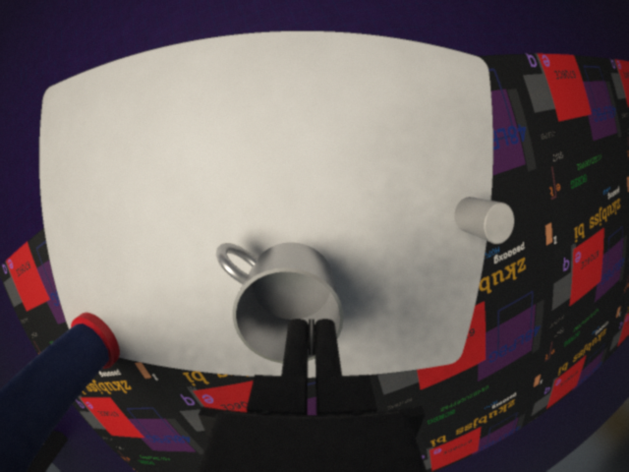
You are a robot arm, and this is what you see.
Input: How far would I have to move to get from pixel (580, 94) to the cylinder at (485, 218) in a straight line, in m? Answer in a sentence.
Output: I'd say 0.335 m.
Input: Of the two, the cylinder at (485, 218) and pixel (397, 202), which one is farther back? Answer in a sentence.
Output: Pixel (397, 202) is farther.
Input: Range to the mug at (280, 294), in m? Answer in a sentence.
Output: I'd estimate 0.292 m.
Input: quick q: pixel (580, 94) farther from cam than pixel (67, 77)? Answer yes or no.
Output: no
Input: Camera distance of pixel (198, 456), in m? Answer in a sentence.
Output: Pixel (198, 456) sits about 0.370 m away.
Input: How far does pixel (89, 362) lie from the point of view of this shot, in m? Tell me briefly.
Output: 0.246 m.
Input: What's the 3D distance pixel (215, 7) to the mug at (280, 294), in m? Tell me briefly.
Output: approx 1.115 m
